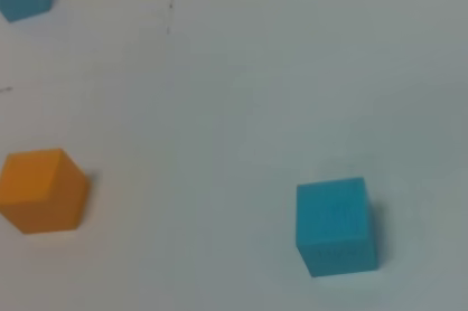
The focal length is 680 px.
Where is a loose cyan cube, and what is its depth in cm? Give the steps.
Location: (337, 225)
Endpoints: (329, 182), (340, 273)
Span in pixels = √((340 - 329)² + (273 - 182)²) = 92 px
Physical span ≈ 5.4 cm
Depth = focal length · physical span / span in pixels = 680 · 5.4 / 92 = 39.9 cm
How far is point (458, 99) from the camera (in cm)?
46.0
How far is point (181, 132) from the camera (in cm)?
49.1
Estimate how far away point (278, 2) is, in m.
0.56
